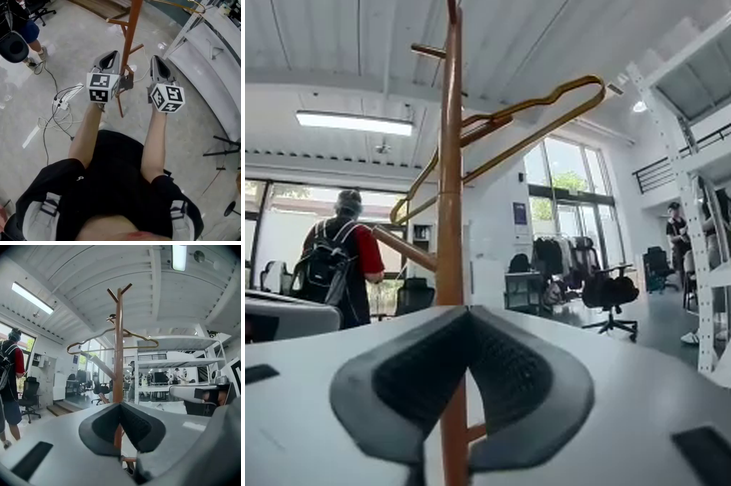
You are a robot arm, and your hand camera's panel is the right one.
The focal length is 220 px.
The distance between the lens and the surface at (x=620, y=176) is 5.22 metres.
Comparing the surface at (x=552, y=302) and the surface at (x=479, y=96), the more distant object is the surface at (x=552, y=302).
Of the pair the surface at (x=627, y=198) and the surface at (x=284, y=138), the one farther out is the surface at (x=627, y=198).
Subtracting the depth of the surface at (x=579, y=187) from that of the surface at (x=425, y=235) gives -1.77 metres.
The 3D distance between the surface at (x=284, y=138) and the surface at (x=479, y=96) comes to 2.91 metres.
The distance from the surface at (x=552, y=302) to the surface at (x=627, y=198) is 3.56 metres.
